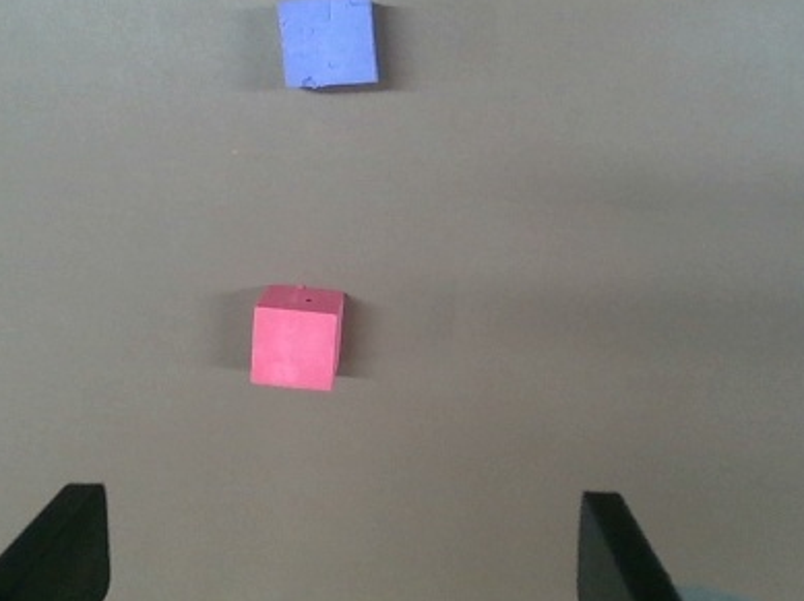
The TCP, moving up or down in the tool frame to center on the purple-blue cube seen at (329, 44), needs to go 15.6 centimetres up.
The gap from the gripper tips to the pinkish-red cube seen at (296, 341) is around 41.8 centimetres.
The purple-blue cube seen at (329, 44) lies to the gripper's left.
